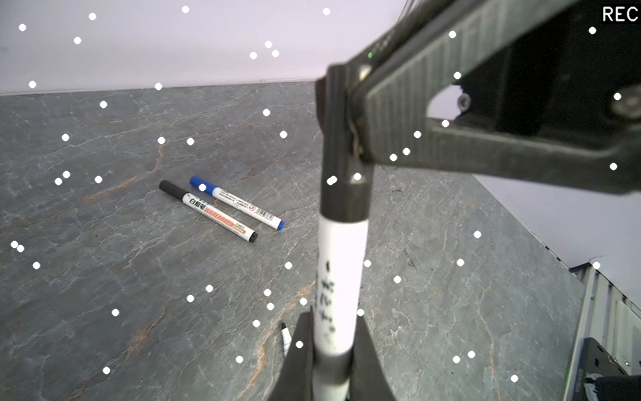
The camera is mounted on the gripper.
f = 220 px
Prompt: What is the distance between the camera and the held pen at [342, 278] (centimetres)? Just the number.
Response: 6.0

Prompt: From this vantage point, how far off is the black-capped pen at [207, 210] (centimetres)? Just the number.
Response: 28.6

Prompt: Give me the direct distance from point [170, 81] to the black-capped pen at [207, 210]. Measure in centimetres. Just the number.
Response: 28.5

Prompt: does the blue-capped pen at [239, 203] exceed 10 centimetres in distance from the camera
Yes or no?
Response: yes

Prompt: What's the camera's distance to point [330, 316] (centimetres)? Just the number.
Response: 6.4

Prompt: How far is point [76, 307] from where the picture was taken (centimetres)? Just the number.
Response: 20.8

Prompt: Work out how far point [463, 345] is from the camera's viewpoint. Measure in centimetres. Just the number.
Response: 30.8

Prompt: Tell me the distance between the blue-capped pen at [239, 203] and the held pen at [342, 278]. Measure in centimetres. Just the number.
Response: 27.3

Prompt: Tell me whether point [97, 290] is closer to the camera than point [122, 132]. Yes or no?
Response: yes

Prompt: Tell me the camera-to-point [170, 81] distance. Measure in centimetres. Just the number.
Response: 41.4

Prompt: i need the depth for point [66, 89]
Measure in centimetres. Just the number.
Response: 34.1

